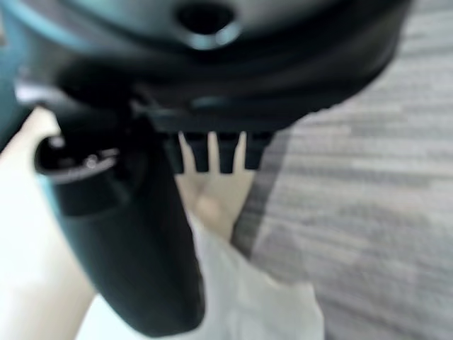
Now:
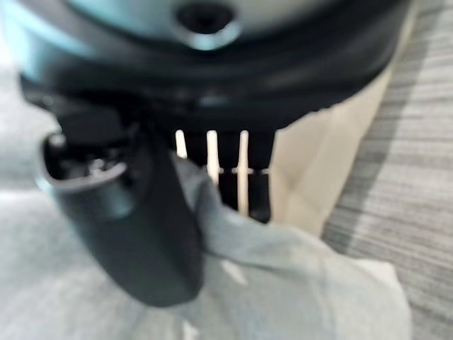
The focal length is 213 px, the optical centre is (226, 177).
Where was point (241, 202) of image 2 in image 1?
hidden
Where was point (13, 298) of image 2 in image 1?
out of view
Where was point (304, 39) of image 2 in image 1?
on the gripper
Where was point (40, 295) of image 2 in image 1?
out of view
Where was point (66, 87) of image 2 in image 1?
on the gripper
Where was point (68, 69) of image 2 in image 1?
on the gripper
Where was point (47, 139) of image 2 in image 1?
on the gripper
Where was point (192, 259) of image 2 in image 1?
on the gripper
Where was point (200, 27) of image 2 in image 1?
on the gripper
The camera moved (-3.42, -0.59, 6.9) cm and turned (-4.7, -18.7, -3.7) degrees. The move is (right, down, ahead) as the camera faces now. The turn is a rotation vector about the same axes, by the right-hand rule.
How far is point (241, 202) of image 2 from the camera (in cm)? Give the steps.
In image 1: hidden, so can't triangulate
Estimated depth ≈ 11.6 cm
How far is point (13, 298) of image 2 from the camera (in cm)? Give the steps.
In image 1: out of view, so can't triangulate
Estimated depth ≈ 7.0 cm
